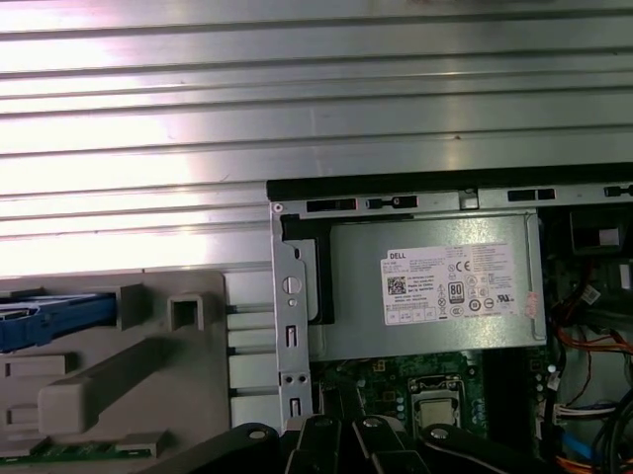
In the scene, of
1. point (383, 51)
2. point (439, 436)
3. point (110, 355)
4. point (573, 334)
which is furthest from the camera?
point (383, 51)

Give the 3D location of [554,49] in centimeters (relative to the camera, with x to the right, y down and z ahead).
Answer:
(24.2, -19.6, 39.4)

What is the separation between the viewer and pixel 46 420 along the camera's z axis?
22.7 cm

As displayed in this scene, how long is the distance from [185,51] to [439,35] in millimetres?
255

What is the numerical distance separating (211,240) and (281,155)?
10.7 cm

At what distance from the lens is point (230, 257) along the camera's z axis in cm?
37.8

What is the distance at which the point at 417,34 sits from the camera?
0.391 metres

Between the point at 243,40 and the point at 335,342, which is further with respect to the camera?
the point at 243,40

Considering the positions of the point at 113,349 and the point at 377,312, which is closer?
the point at 377,312

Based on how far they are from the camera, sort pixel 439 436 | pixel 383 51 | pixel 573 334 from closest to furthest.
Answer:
pixel 439 436 < pixel 573 334 < pixel 383 51

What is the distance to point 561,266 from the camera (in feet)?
1.154

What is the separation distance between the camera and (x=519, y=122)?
1.282ft

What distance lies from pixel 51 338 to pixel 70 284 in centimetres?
13.3

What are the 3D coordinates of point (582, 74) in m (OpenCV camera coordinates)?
(0.270, -0.171, 0.394)

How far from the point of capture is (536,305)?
0.223 m

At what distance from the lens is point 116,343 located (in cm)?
36.5

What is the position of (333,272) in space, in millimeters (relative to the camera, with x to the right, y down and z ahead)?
(9, 17, 221)

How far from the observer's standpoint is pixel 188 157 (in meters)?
0.381

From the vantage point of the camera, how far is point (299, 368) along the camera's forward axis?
204mm

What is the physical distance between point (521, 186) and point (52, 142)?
412 mm

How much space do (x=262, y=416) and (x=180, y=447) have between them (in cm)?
8.0

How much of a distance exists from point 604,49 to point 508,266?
0.328m
